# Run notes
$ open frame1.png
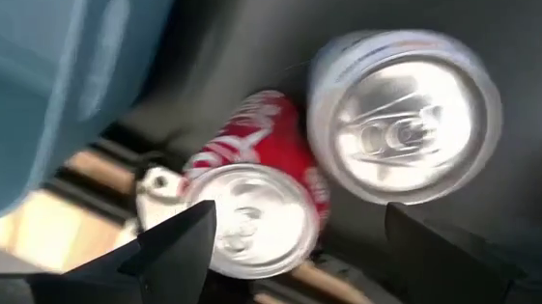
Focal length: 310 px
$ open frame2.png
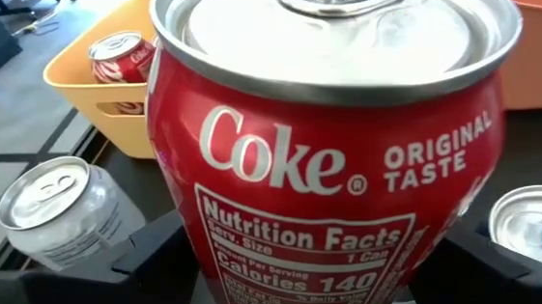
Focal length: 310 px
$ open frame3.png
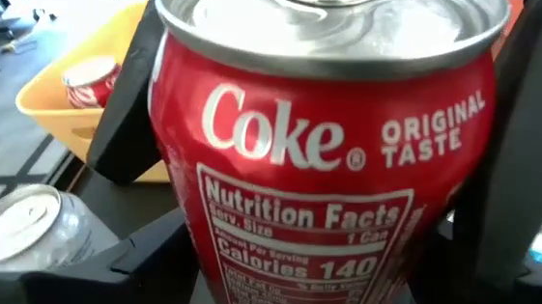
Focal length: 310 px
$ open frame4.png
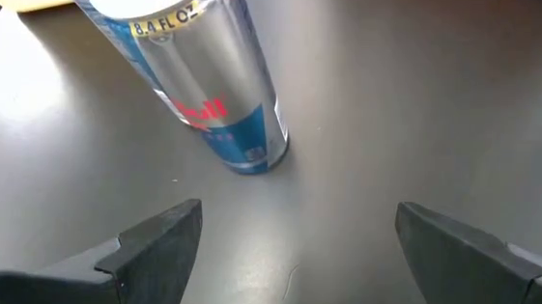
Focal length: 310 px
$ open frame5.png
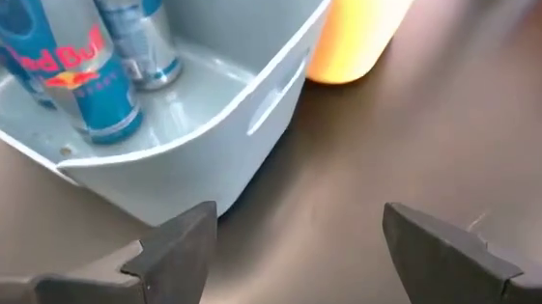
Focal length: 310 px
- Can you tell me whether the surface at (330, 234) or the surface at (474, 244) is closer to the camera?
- The surface at (474, 244).
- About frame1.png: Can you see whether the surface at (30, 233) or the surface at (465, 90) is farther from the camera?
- The surface at (30, 233).
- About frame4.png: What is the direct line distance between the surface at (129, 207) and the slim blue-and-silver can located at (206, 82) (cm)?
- 13.8 centimetres.
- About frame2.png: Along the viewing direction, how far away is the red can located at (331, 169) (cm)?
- 4.6 centimetres.
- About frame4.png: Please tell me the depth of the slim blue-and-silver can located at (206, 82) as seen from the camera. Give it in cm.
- 13.2 centimetres.
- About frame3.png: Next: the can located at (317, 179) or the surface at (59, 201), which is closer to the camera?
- The can located at (317, 179).
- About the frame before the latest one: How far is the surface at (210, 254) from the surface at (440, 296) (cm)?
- 14.6 centimetres.
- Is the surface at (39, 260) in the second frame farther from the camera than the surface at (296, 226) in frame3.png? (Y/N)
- Y.
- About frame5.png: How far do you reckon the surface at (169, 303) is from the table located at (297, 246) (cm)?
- 14.3 centimetres.
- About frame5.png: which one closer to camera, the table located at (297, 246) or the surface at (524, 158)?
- The table located at (297, 246).
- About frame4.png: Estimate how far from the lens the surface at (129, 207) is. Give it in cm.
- 22.5 centimetres.
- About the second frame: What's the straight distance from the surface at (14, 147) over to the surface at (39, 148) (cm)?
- 19.3 centimetres.
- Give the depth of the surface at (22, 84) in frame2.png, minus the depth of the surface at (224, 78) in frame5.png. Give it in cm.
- 209.9 centimetres.
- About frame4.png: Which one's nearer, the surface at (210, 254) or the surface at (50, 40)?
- The surface at (210, 254).
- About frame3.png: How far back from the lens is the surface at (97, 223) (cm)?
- 21.1 centimetres.
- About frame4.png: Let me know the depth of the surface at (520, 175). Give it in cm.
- 18.1 centimetres.
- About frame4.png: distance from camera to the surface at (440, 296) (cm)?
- 8.2 centimetres.
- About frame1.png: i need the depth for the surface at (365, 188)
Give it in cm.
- 13.8 centimetres.
